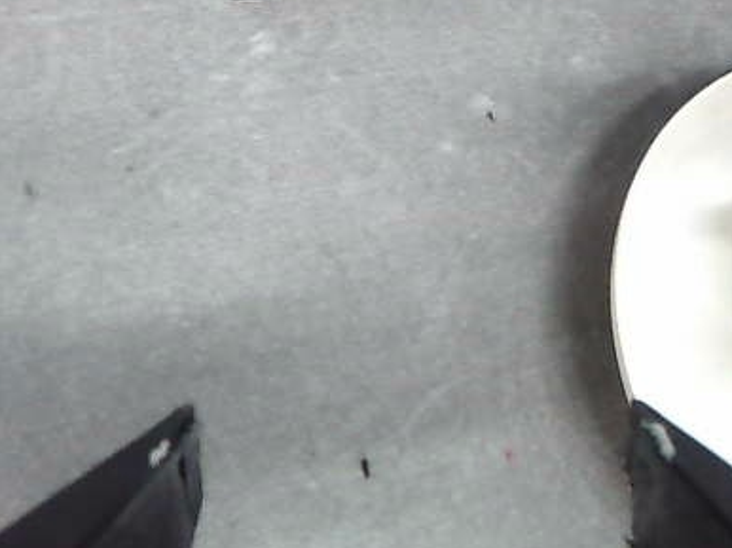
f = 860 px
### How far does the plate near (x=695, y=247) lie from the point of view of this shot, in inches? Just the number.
11.2

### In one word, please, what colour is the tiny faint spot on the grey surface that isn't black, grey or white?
Red

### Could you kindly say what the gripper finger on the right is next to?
A round white object

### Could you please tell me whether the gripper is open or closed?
It is open

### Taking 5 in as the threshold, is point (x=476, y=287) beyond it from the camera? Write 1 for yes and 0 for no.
1

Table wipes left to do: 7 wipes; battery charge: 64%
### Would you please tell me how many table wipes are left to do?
There are 7 wipes left to do.

